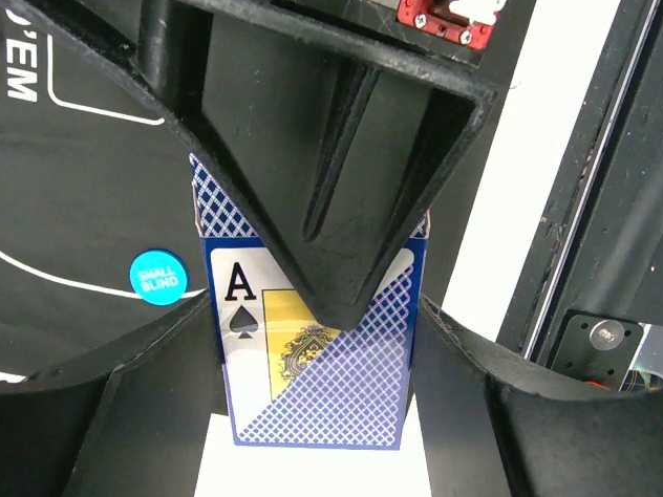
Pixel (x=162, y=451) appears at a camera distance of 8.9 cm.
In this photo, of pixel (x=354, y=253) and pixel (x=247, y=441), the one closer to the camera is pixel (x=354, y=253).
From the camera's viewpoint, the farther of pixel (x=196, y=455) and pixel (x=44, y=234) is pixel (x=44, y=234).
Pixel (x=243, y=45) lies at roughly 8.0 cm from the camera.
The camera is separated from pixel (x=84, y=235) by 35.0 cm.
